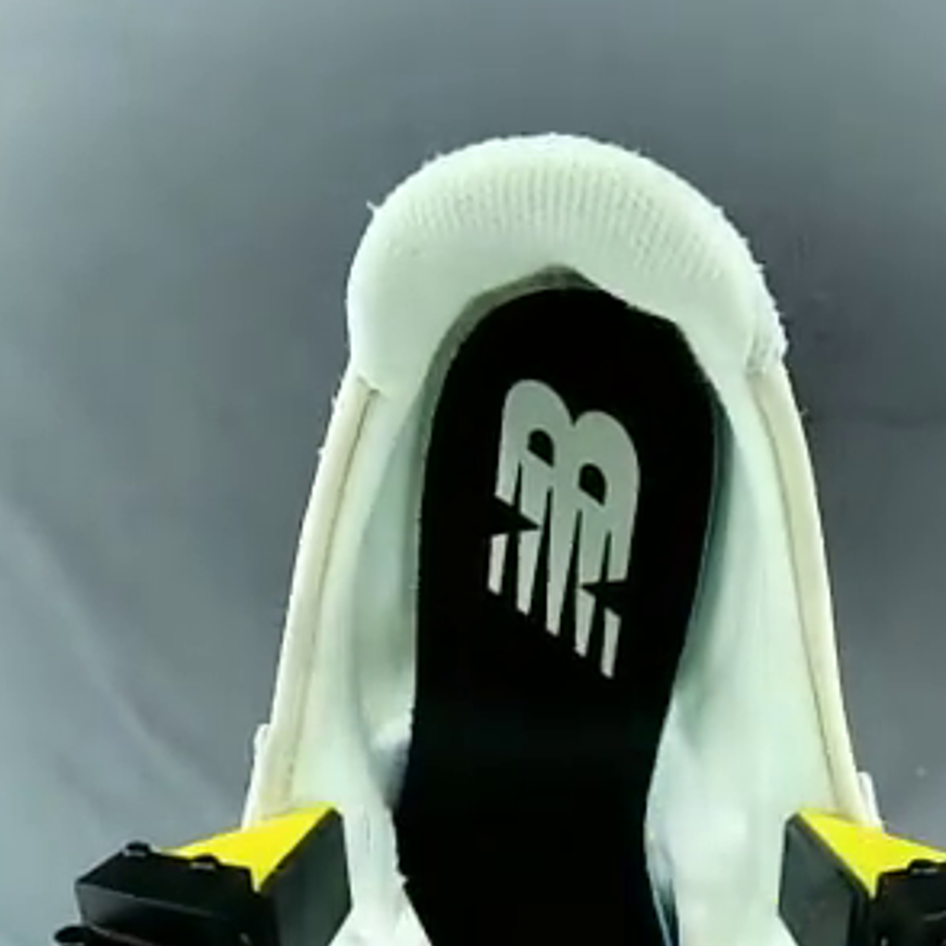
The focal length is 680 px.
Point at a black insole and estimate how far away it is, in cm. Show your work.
Pixel: (567, 471)
Edge pixels: (416, 670), (669, 693)
Size in the image = sqrt((669 - 416)^2 + (693 - 670)^2) = 254 px
Real size ≈ 5.4 cm
Distance from the camera = focal length * real size / size in the image = 680 * 5.4 / 254 = 14.5 cm
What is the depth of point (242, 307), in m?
0.175
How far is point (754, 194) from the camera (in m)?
0.160
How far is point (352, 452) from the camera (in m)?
0.098
